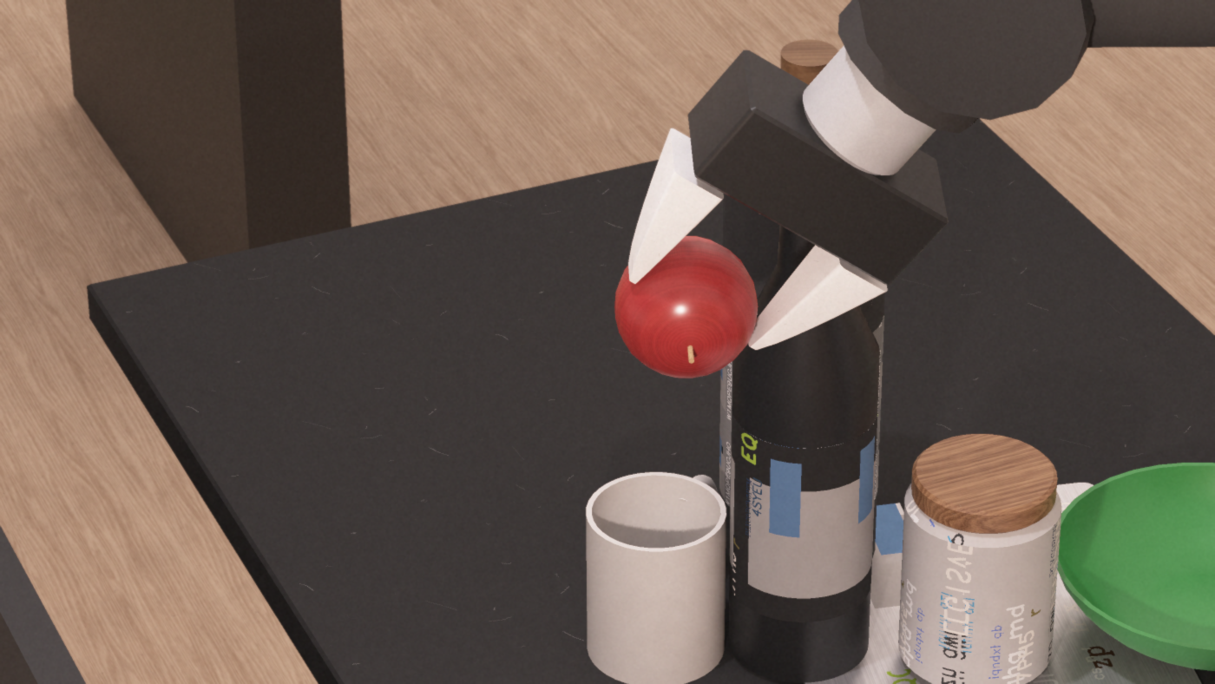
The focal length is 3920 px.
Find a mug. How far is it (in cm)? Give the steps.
Pixel: (656, 578)
Edge pixels: (587, 578), (725, 578)
Size in pixels = 725 - 587 = 138 px
Real size: about 7.3 cm
Distance from the camera = focal length * real size / size in pixels = 3920 * 7.3 / 138 = 207.4 cm
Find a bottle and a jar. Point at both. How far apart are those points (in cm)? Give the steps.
Bottle: at (803, 493), depth: about 202.9 cm
Jar: at (979, 562), depth: about 203.1 cm
Offset in the image plane: about 9.8 cm
Depth offset = 203.1 - 202.9 = 0.2 cm
Straight-line distance = sqrt(offset in the image plane^2 + depth offset^2) = sqrt(9.8^2 + 0.2^2) = 9.8 cm
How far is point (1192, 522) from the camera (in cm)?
218.9
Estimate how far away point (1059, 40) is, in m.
1.68
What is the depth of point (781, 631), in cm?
207.8
